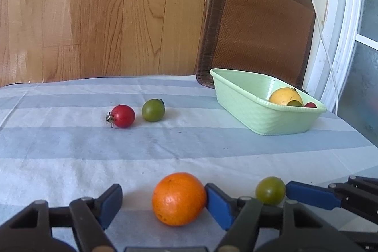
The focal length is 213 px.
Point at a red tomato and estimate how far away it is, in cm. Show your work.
Position in the image: (122, 116)
Edge pixels: (107, 115), (135, 117)
Span in pixels = sqrt((135 - 107)^2 + (117 - 115)^2) = 28 px
True span: about 3.3 cm
Depth = focal length * true span / span in pixels = 213 * 3.3 / 28 = 25.1 cm
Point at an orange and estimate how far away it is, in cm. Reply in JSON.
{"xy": [178, 198], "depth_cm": 13.1}
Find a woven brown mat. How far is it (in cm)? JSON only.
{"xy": [260, 22], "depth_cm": 43.8}
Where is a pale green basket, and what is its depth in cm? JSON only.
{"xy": [254, 111], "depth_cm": 26.3}
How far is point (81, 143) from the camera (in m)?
0.218
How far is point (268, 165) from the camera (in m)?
0.221
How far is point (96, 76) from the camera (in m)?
0.447
